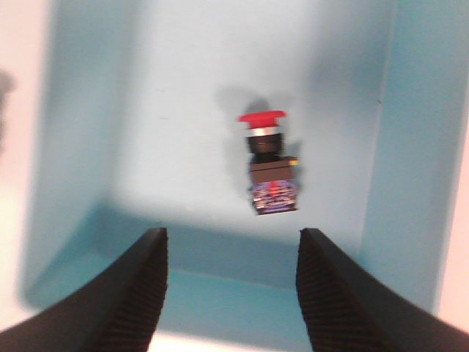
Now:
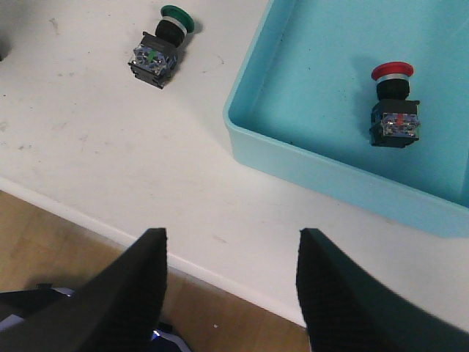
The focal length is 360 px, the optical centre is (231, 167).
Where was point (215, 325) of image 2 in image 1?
hidden
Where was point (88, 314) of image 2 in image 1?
on the gripper
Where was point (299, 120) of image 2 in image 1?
[162, 192]
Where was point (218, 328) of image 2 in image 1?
hidden
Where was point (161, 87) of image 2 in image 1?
out of view
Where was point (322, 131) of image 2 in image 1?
[193, 201]
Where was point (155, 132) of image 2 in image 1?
out of view
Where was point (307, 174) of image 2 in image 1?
hidden
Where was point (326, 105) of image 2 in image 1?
[193, 165]
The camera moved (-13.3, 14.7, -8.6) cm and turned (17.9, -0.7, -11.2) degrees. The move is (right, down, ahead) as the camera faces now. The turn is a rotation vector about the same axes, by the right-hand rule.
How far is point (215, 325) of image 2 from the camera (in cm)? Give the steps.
Match in image 1: hidden, so can't triangulate
Depth ≈ 101.3 cm
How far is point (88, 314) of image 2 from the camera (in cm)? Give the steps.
Match in image 1: it moves with the camera, so can't triangulate
Depth ≈ 6.7 cm
